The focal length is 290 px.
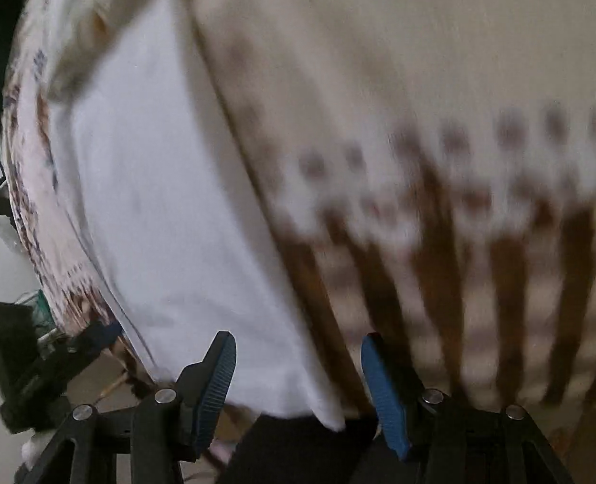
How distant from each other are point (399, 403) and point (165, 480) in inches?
2.70

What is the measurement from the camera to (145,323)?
0.25m

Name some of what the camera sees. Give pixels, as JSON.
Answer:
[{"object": "crumpled cream garment", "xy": [80, 1]}]

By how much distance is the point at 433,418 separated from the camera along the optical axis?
6.6 cm

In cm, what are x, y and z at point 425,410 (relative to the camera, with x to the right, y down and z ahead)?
(3.9, 5.0, 7.1)

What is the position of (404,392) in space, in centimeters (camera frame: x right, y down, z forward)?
(3.5, 4.8, 8.0)

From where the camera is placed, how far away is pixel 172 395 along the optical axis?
0.07 meters

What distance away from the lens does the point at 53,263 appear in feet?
1.42

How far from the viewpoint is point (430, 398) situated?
0.242ft

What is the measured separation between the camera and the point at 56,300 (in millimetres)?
540

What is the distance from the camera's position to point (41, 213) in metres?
0.38

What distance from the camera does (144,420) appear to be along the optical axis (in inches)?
2.39

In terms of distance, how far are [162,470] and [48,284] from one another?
78.2 centimetres
